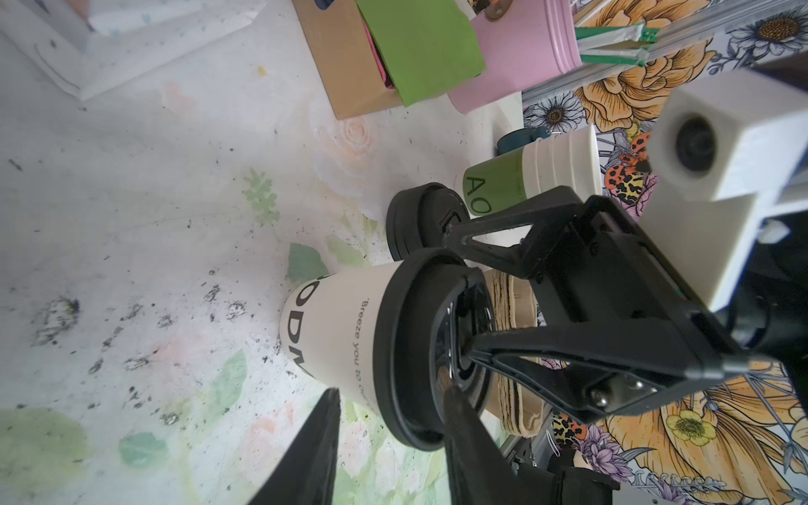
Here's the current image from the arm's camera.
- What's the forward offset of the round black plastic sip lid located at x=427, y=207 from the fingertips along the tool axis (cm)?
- 19.0 centimetres along the approach axis.
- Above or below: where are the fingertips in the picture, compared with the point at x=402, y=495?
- In the picture, the fingertips are above the point at x=402, y=495.
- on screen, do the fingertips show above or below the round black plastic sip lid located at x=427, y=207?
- The fingertips appear below the round black plastic sip lid located at x=427, y=207 in the image.
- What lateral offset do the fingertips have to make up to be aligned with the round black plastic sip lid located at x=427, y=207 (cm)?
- Estimate: 3.5 centimetres right.
